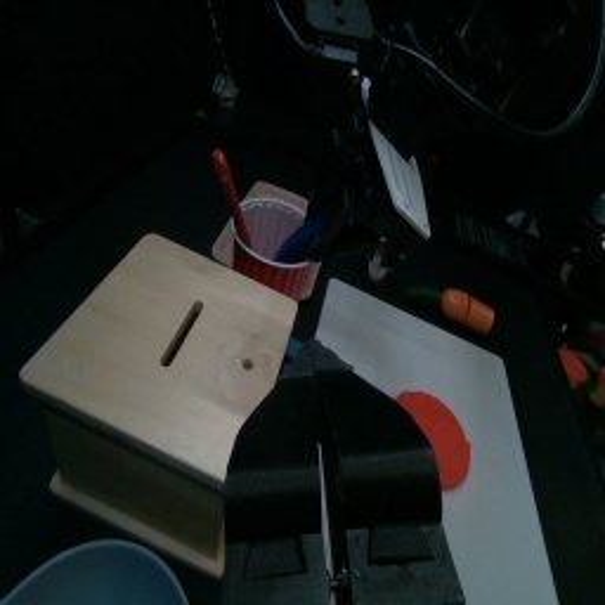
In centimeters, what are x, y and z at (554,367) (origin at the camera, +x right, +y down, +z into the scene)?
(40.5, 7.3, 57.1)

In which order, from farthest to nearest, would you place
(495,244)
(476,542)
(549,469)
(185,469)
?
(495,244) → (549,469) → (476,542) → (185,469)

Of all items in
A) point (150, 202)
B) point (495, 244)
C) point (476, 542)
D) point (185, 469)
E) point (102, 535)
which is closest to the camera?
point (185, 469)

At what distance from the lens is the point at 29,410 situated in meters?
0.33

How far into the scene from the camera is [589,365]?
910 millimetres

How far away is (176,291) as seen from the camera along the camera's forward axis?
30.0 centimetres

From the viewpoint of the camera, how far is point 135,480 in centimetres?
25.7

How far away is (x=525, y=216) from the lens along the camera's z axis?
0.87 m

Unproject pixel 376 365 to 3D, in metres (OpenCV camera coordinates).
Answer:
(0.101, 0.056, 0.461)

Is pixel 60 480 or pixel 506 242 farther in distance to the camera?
pixel 506 242

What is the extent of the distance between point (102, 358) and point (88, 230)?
30.1cm

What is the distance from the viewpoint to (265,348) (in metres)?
0.29

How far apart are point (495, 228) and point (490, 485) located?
1.963 feet

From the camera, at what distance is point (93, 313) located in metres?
0.27

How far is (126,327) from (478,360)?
466 mm

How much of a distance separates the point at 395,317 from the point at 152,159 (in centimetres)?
45.6

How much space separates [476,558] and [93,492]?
0.34 meters

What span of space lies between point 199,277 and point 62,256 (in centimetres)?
24.6

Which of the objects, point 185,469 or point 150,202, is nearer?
point 185,469

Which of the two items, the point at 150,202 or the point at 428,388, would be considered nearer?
the point at 428,388

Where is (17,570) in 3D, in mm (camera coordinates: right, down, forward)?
(-198, 141, 260)

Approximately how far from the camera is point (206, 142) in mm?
720

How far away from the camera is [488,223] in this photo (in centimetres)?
86.1
